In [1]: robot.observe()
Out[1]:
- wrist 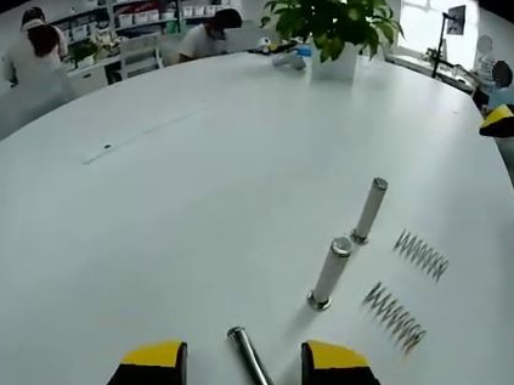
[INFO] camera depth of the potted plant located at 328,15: 559 millimeters
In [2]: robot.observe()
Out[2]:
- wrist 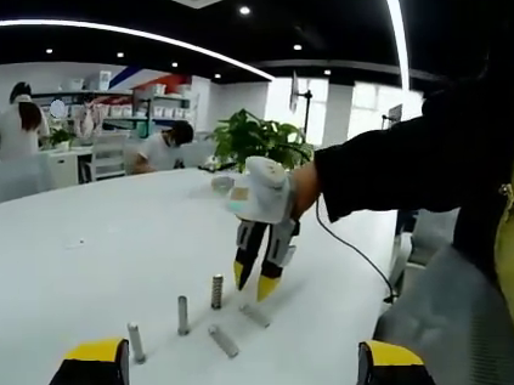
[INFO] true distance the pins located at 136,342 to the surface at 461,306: 371 millimeters
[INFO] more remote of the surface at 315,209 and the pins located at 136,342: the surface at 315,209
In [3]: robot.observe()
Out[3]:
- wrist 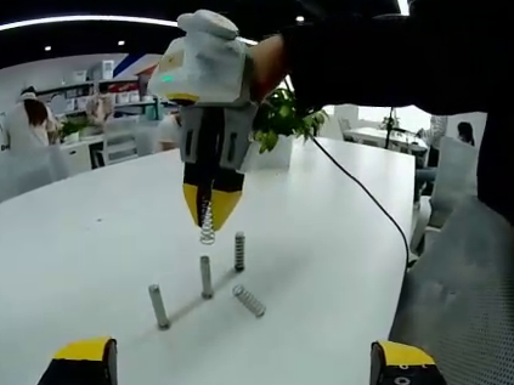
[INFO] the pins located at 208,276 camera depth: 293 millimeters
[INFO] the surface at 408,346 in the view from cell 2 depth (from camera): 241 millimeters
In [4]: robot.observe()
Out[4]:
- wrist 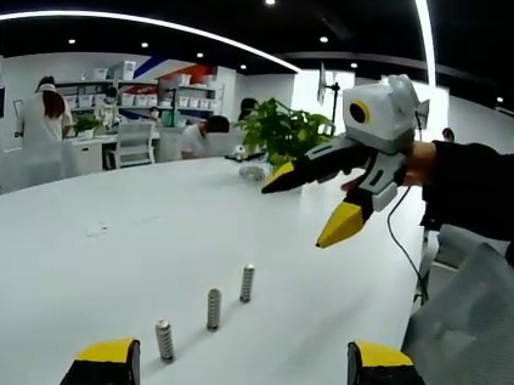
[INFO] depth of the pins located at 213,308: 270 millimeters
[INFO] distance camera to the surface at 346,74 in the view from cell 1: 698 millimeters
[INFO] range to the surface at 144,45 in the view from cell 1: 2462 millimeters
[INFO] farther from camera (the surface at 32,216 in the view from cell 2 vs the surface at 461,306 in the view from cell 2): the surface at 32,216 in the view from cell 2
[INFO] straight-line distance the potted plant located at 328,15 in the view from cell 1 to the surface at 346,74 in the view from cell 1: 200 millimeters
